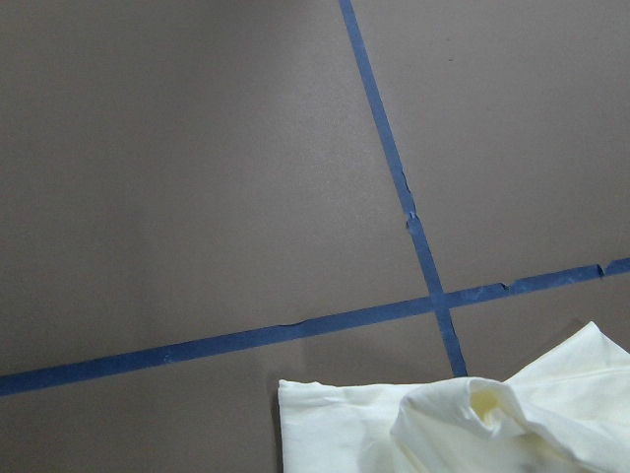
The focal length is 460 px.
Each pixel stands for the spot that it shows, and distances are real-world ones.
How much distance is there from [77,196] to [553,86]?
0.366 m

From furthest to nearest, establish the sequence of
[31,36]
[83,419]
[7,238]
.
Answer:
[31,36]
[7,238]
[83,419]

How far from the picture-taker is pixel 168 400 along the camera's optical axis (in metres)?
0.245

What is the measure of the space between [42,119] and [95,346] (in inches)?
5.91

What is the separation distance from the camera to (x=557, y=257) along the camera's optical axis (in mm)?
313

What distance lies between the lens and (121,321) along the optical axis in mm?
255

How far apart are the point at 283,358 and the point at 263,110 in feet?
0.550

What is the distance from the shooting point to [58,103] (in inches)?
11.62

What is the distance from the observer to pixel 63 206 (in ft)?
0.893

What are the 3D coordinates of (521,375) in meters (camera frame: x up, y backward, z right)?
(-0.083, -0.278, 0.125)

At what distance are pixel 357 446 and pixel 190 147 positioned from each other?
8.16 inches

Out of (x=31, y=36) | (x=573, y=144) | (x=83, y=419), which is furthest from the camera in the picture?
(x=573, y=144)

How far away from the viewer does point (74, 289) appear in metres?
0.257

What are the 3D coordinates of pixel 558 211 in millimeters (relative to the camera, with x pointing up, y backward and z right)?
(20, -329, 175)

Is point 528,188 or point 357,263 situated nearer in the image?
point 357,263

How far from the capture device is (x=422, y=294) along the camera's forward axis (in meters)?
0.287

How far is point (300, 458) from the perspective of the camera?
237 mm

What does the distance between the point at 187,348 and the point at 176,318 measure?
18 millimetres

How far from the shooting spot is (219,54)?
12.93 inches

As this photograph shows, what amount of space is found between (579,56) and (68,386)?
0.452 metres

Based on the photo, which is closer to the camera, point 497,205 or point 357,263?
point 357,263

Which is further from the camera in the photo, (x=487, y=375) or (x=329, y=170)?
(x=329, y=170)

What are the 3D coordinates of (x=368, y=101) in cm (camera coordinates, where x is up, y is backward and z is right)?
(10.1, -33.6, 3.9)
